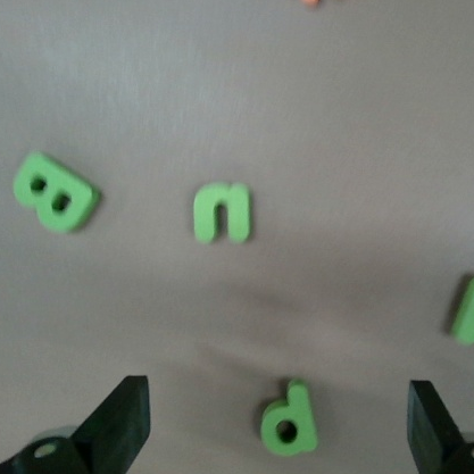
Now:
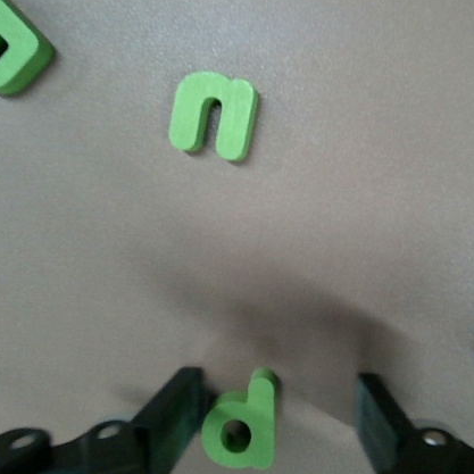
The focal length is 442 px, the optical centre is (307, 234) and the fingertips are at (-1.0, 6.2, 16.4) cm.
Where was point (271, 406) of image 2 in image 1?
[308, 405]
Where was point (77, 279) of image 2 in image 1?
[147, 347]
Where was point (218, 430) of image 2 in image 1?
[273, 429]
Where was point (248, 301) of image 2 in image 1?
[274, 334]
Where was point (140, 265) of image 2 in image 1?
[190, 328]
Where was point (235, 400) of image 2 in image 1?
[280, 406]
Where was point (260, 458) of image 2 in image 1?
[307, 444]
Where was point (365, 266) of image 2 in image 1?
[349, 290]
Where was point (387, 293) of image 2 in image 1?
[369, 306]
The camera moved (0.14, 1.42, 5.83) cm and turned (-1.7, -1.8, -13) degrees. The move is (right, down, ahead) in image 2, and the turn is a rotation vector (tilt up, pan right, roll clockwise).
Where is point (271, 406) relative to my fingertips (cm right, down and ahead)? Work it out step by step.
In image 1: (308, 405)
Lens distortion: small, but the parallax is too slight for a reliable depth
Estimated depth ≈ 14.4 cm
Right of the camera = (x - centre x) · depth / focal length = (271 - 307) · 14.4 / 442 = -1.2 cm
Down from the camera = (y - centre y) · depth / focal length = (406 - 234) · 14.4 / 442 = 5.6 cm
From the fingertips = (right, down, depth) - fingertips = (-1.2, 5.6, 14.4) - (-1.0, 6.2, 16.4) = (-0.2, -0.6, -2.0) cm
Between the fingers? yes
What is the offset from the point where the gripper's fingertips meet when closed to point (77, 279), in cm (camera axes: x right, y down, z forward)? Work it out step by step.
In image 1: (147, 347)
Lens distortion: small
Without the rotation = (147, 347) rotated by (1.7, 1.8, 13) degrees = (144, 295)
Parallax in x = 144 - 77 = 67 px
Pixels from centre = 144 - 307 = -163 px
Depth = (focal length · move right - pixels from centre · move ahead) / parallax = (442 · 0.14 - (-163) · 5.83) / 67 = (61.88 - (-950.29)) / 67 = 1012.17 / 67 = 15.1 cm
Right of the camera = (x - centre x) · depth / focal length = (77 - 307) · 15.1 / 442 = -7.9 cm
Down from the camera = (y - centre y) · depth / focal length = (279 - 234) · 15.1 / 442 = 1.5 cm
From the fingertips = (right, down, depth) - fingertips = (-7.9, 1.5, 15.1) - (-1.0, 6.2, 16.4) = (-6.9, -4.7, -1.3) cm
Between the fingers? no
